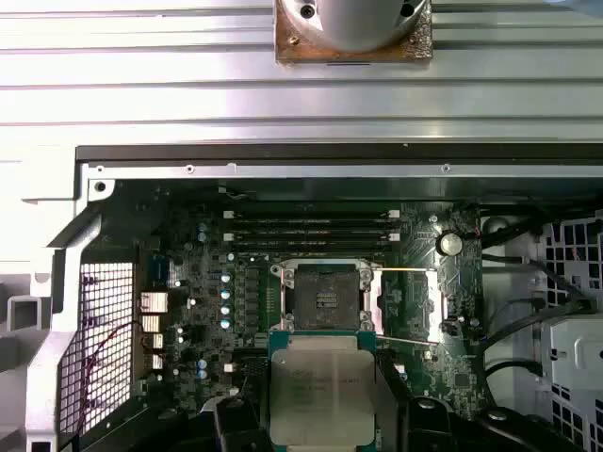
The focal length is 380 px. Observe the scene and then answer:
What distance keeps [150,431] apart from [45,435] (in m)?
0.149

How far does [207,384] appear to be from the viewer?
1.113 feet

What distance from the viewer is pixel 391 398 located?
0.404 feet

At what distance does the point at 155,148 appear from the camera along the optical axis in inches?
7.96

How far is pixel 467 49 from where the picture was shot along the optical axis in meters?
0.377

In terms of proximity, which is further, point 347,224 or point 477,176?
point 347,224

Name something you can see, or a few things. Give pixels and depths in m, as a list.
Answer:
- silver cpu cover (412, 302): 0.341 m

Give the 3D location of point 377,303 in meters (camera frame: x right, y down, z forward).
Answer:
(0.070, 0.066, 0.335)

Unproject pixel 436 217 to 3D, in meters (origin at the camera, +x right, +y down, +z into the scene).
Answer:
(0.127, -0.011, 0.346)

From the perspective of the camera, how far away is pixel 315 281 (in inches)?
13.44

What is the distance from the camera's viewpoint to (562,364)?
256 millimetres

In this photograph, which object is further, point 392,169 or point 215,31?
point 215,31

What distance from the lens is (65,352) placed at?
20.4 cm

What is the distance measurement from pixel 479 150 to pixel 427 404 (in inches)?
5.54

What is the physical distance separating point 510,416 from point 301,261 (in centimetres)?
24.8

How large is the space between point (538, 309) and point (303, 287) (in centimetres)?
22.2

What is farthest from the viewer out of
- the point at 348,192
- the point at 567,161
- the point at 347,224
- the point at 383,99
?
the point at 383,99

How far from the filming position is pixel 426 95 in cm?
37.4
